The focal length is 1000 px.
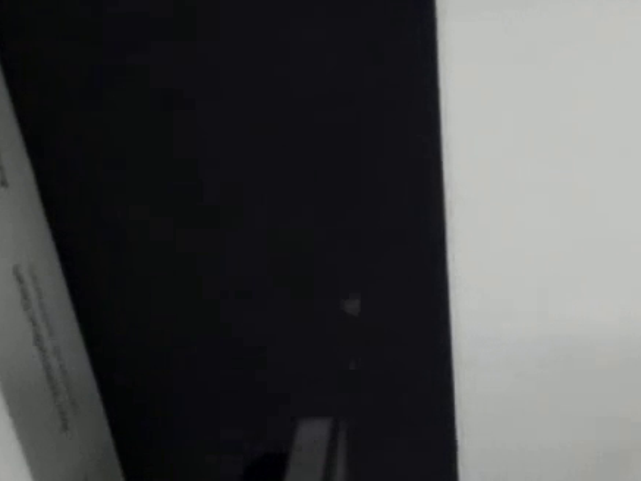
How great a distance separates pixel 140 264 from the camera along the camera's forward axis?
20.5 cm

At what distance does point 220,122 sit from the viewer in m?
0.192

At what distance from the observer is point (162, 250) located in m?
0.203

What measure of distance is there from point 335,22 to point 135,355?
0.265 ft

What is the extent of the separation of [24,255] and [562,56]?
0.104 metres

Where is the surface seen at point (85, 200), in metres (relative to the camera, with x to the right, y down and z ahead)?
(-0.044, -0.007, 0.200)

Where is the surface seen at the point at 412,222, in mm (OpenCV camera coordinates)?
(19, -3, 199)

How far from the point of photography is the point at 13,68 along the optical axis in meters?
0.190

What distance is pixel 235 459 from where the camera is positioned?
0.223 meters

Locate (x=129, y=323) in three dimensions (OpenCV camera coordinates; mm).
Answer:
(-39, 17, 210)

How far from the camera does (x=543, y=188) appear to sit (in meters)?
0.196

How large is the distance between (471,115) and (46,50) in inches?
3.06

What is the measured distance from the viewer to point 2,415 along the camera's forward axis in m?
0.173

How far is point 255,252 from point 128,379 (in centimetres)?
4.1

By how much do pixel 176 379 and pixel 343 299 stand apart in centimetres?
4.0

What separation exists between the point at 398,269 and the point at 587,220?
3.9 centimetres

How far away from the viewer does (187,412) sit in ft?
0.717

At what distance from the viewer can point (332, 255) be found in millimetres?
203
